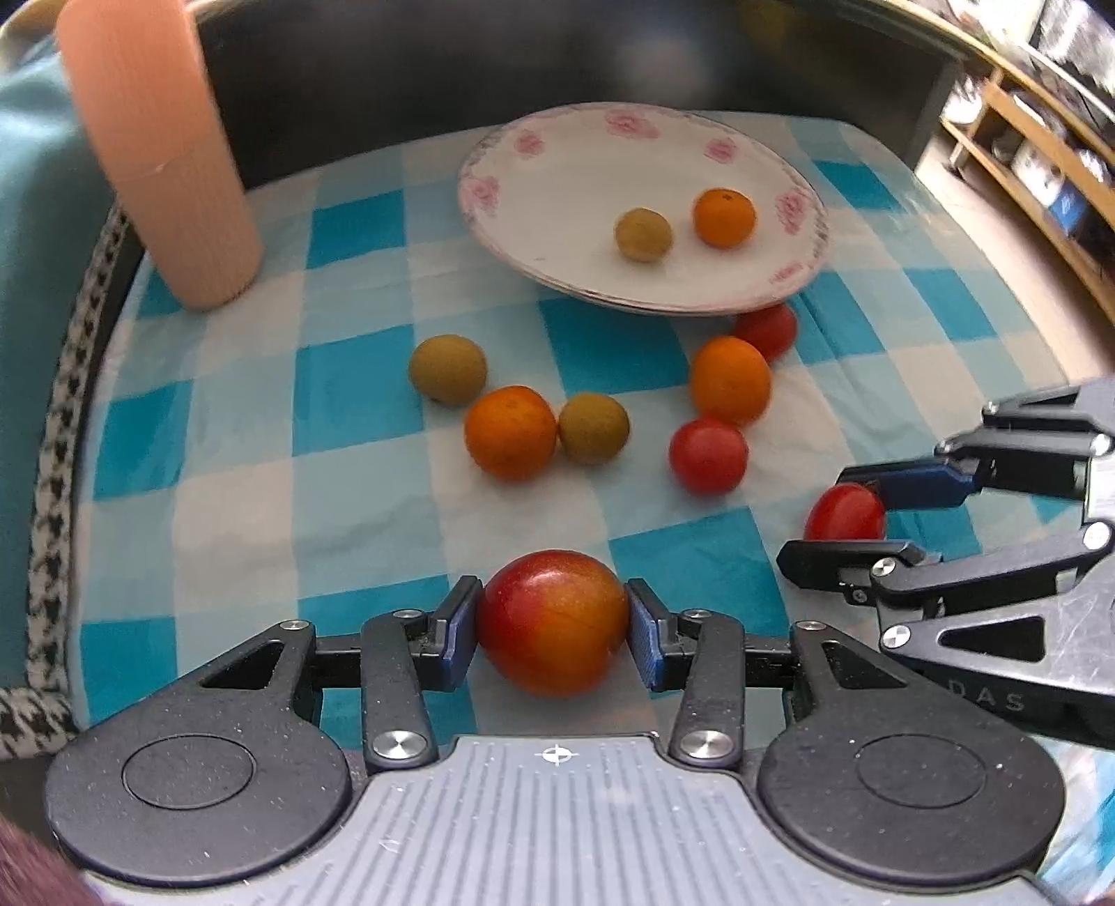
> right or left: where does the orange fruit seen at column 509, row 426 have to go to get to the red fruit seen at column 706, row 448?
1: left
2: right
2
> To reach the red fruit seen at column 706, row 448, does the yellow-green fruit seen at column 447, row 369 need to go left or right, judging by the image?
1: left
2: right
2
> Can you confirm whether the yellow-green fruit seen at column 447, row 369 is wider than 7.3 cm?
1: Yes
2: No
2
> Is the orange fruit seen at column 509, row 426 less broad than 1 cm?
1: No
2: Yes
1
